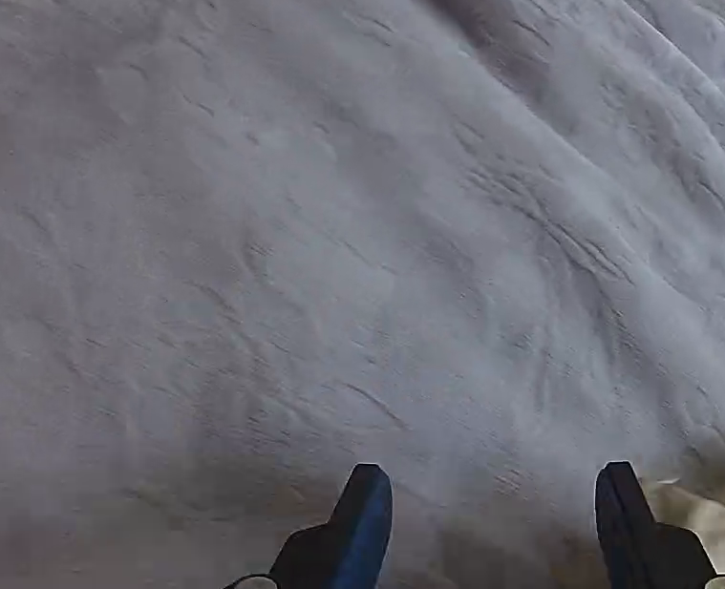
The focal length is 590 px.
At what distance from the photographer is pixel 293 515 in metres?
0.130

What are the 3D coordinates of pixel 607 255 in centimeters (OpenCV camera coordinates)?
(8.3, -1.4, 18.7)

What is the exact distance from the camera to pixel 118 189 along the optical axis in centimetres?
16.1

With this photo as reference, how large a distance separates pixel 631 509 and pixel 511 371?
0.237 ft

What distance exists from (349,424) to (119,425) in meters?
0.057

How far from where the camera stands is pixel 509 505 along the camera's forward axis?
0.462 ft

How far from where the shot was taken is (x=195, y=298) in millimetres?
151

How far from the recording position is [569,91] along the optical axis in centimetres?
22.5

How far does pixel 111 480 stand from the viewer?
124mm

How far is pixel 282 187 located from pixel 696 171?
17.5 cm

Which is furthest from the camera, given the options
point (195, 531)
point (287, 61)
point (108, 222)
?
point (287, 61)

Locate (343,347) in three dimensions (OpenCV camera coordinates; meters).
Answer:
(-0.005, 0.014, 0.153)

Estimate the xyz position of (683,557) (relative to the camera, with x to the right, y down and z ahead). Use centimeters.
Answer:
(4.8, 4.1, 7.5)

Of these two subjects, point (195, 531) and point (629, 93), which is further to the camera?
point (629, 93)

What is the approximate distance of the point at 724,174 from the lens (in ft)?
0.740

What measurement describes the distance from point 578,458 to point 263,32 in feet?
0.600

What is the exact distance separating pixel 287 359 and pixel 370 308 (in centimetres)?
2.7

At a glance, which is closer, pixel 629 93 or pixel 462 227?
pixel 462 227

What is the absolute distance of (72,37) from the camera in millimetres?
186

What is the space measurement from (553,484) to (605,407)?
0.101 ft

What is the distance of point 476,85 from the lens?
0.215 m

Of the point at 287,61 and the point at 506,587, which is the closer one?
the point at 506,587

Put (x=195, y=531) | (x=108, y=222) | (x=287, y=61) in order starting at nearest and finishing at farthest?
(x=195, y=531)
(x=108, y=222)
(x=287, y=61)
